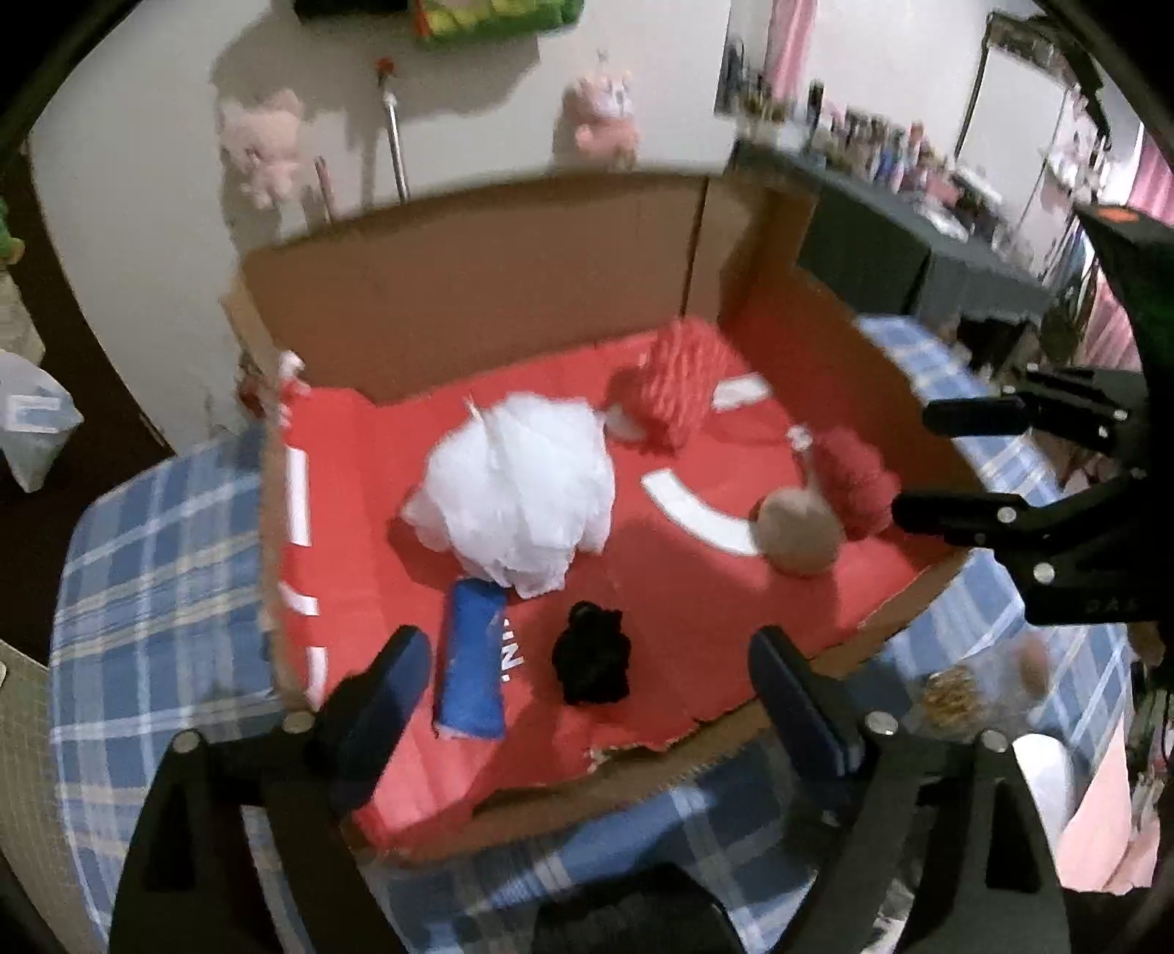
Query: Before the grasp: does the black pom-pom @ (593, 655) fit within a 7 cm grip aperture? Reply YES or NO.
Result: YES
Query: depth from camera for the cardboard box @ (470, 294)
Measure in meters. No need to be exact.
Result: 0.24 m
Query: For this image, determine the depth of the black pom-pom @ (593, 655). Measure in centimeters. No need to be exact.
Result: 18 cm
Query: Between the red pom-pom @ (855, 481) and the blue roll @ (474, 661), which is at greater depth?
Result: the red pom-pom
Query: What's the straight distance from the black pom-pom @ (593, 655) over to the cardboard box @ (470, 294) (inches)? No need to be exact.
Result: 8 in
